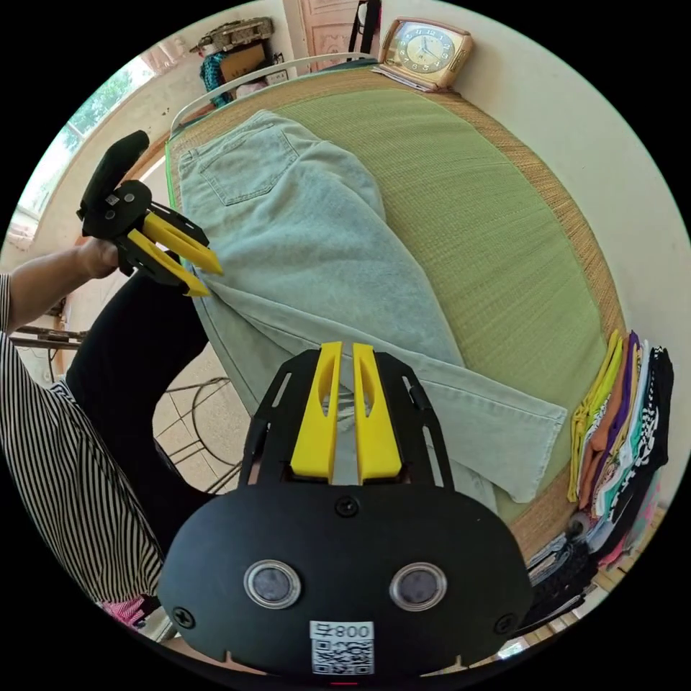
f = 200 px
How far back from the lens is the surface at (345, 276)? A rough figure will do. Tell me briefly.
23 cm, roughly.
need distance the surface at (265, 221) to the surface at (448, 376)
A rough figure will do. Tell me briefly.
It comes to 32 cm.
How distant is the surface at (345, 276) from the surface at (281, 190)? A rough figure will do. Tell me briefly.
Just about 16 cm.
